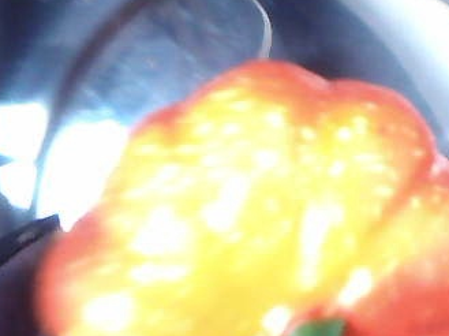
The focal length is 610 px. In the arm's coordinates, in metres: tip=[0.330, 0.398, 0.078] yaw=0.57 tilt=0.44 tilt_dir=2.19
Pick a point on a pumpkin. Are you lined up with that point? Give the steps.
Pumpkin: pixel (273, 250)
Where the gripper would land: (283, 229)
Error right in the picture ≈ -0.001 m
Error up in the picture ≈ 0.003 m
Picture right, in the arm's axes = (cos(yaw), sin(yaw)) = (cos(0.57), sin(0.57)) = (0.842, 0.540)
Picture up, in the arm's axes = (-sin(yaw), cos(yaw)) = (-0.540, 0.842)
Move = error right × picture right + error up × picture up = -0.001 × (0.842, 0.540) + 0.003 × (-0.540, 0.842) = (-0.002, 0.002) m
New position = tip + move = (0.330, 0.398) + (-0.002, 0.002) = (0.328, 0.400) m
Length of the move = √((-0.002)² + 0.002²) = 0.003 m
Lined up (within 0.02 m)? 0.003 < 0.02, so yes
